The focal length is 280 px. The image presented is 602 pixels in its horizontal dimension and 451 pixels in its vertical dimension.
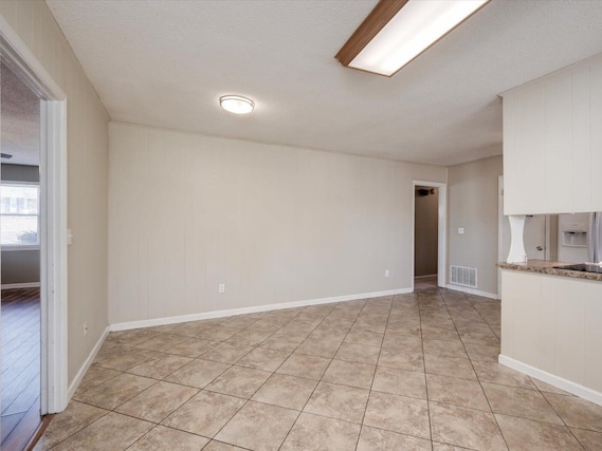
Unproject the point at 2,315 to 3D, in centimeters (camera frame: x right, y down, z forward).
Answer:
(-407, 123, 408)

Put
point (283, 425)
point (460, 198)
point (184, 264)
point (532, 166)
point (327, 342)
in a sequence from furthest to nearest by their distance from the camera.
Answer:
1. point (460, 198)
2. point (184, 264)
3. point (327, 342)
4. point (532, 166)
5. point (283, 425)

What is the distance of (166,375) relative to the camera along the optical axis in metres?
2.43

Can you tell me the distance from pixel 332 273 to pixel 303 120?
2.47 m

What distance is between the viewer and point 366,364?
256 centimetres

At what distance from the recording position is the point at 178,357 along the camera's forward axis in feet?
9.03

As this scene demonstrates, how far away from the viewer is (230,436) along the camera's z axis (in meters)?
1.72

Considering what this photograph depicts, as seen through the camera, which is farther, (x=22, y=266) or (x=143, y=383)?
(x=22, y=266)

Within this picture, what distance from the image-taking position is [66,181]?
2008 millimetres

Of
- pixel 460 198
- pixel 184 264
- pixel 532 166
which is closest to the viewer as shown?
pixel 532 166

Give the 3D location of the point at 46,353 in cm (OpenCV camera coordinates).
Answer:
(-167, 84, 195)

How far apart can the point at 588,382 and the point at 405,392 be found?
1294 millimetres

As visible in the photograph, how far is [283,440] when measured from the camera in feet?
5.46

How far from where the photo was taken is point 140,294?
354 cm

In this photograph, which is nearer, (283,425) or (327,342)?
(283,425)

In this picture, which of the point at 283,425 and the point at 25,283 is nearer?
the point at 283,425

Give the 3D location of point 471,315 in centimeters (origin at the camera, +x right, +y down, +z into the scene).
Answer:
(239, 126, 387)

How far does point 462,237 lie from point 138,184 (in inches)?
212

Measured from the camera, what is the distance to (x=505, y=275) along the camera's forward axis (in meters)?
2.51

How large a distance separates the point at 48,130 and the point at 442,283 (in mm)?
6139

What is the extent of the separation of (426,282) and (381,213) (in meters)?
2.32

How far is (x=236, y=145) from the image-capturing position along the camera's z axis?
4.03m

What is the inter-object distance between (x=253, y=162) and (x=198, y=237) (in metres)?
1.30
